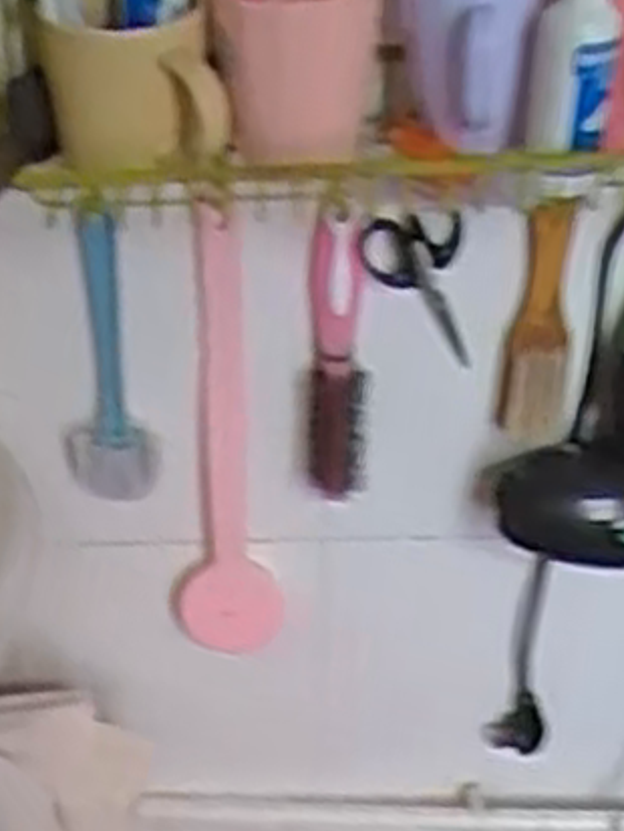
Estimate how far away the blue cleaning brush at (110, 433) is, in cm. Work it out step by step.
Opposite edges: (77, 212), (133, 501)
True size across the view ≈ 18.7 cm
Size in pixels = √((133 − 77)² + (501 − 212)²) = 294 px
Focal length ≈ 1490 px
Distance from the camera = focal length × true size / size in pixels = 1490 × 18.7 / 294 = 94.8 cm
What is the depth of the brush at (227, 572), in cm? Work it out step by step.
Opposite edges: (227, 206), (227, 654)
True size across the view ≈ 30.2 cm
Size in pixels = 654 − 206 = 448 px
Distance from the camera = focal length × true size / size in pixels = 1490 × 30.2 / 448 = 100.4 cm
